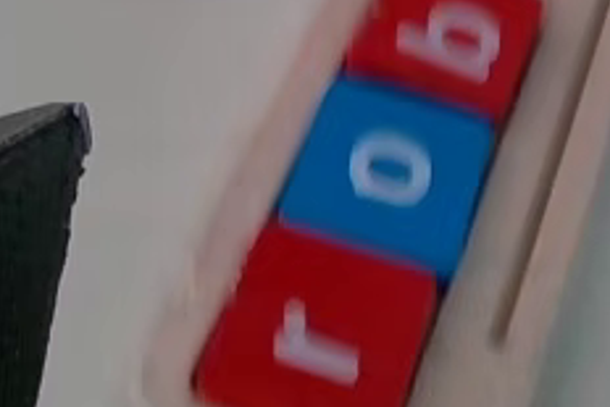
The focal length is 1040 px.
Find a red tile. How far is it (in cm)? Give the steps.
Position in the image: (314, 347)
Edges: (226, 307), (414, 374)
Size in pixels = sqrt((414 - 226)^2 + (374 - 307)^2) = 200 px
Real size ≈ 3.1 cm
Distance from the camera = focal length * real size / size in pixels = 1040 * 3.1 / 200 = 16.1 cm
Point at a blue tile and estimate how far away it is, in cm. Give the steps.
Position in the image: (390, 166)
Edges: (307, 143), (474, 205)
Size in pixels = sqrt((474 - 307)^2 + (205 - 143)^2) = 178 px
Real size ≈ 3.0 cm
Distance from the camera = focal length * real size / size in pixels = 1040 * 3.0 / 178 = 17.5 cm
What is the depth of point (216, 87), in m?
0.197
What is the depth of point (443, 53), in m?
0.191
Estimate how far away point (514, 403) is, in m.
0.162
